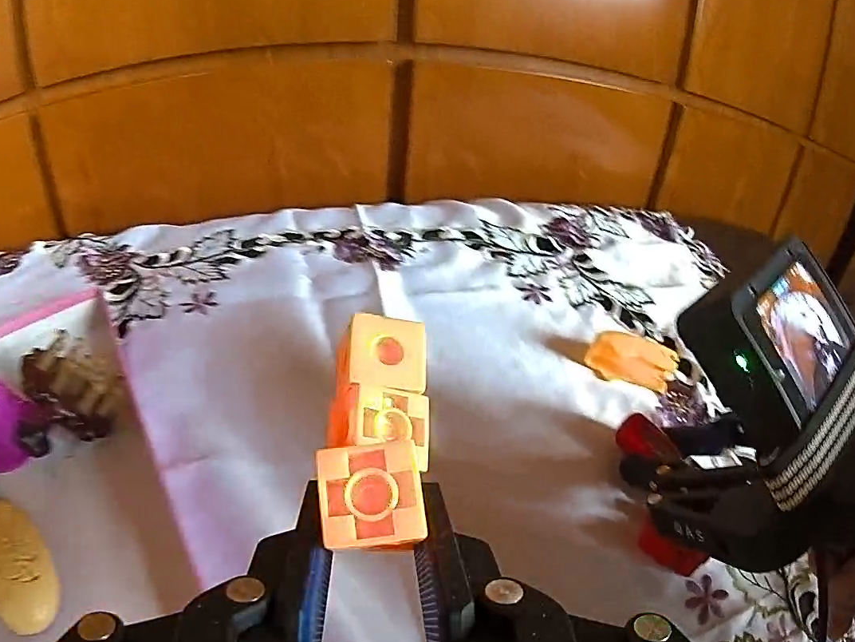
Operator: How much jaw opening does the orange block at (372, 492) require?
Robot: 0.020 m
